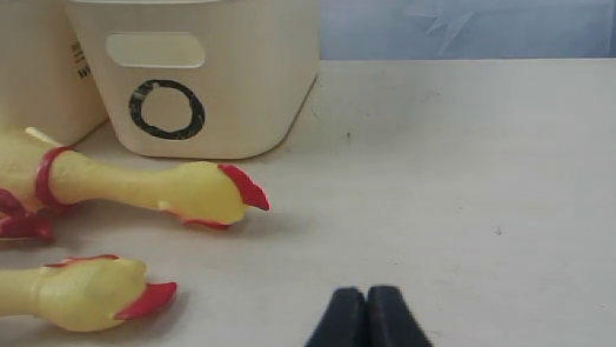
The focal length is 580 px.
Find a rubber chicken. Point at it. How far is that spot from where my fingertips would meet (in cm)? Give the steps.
Where the fingertips would meet: pixel (364, 328), depth: about 12.0 cm
Rubber chicken: pixel (94, 293), depth: about 34.3 cm
Ahead = object depth - fingertip depth = 34.3 - 12.0 = 22.3 cm
Right of the fingertips: about -15.9 cm
Down from the fingertips: about 3.8 cm
Total distance = sqrt(ahead^2 + right^2 + down^2) = sqrt(22.3^2 + (-15.9)^2 + 3.8^2) = 27.7 cm
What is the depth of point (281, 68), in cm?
49.3
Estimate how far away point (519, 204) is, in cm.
43.9
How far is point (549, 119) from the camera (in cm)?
54.8
